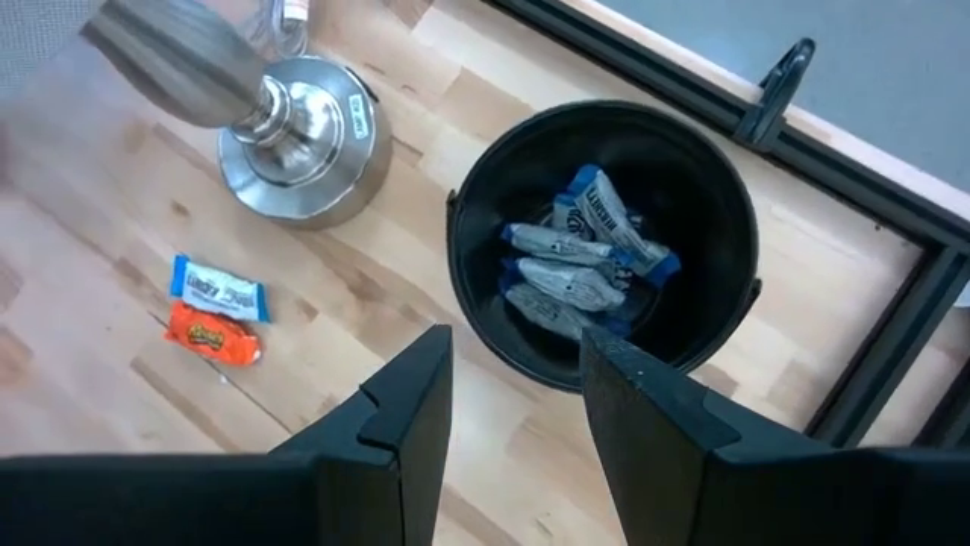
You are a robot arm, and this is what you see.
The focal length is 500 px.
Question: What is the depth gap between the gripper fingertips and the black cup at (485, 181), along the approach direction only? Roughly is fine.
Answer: 7 in

